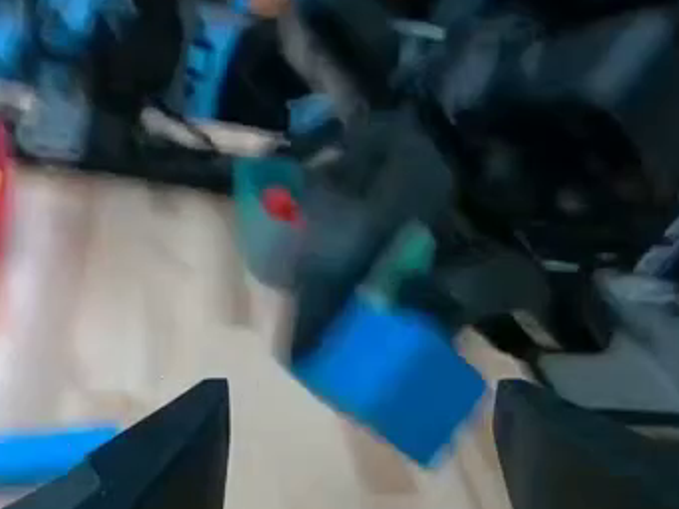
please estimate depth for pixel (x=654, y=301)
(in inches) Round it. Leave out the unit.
110

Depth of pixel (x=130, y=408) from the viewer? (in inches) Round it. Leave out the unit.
16

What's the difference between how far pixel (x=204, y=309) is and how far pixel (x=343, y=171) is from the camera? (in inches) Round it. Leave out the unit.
11

